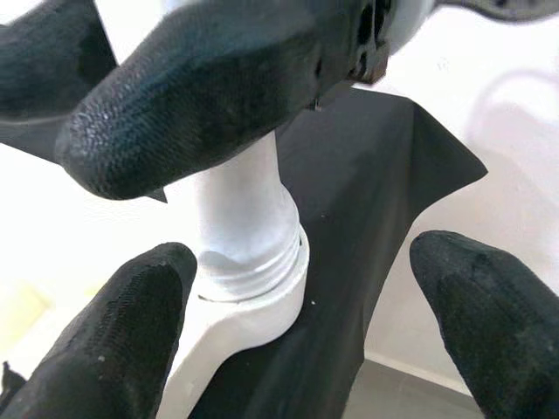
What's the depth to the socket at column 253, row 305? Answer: 14.4 centimetres
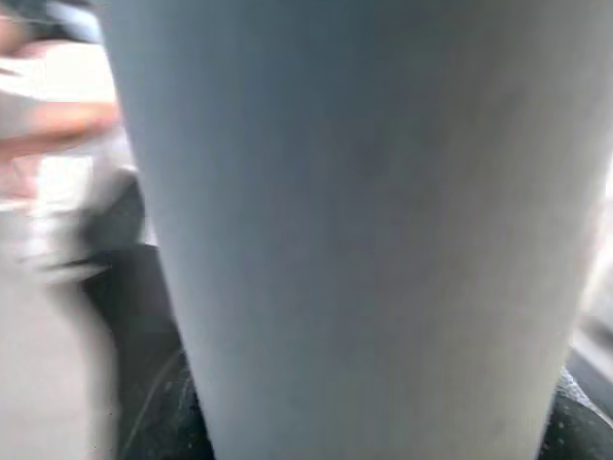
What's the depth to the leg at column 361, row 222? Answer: 4.4 centimetres
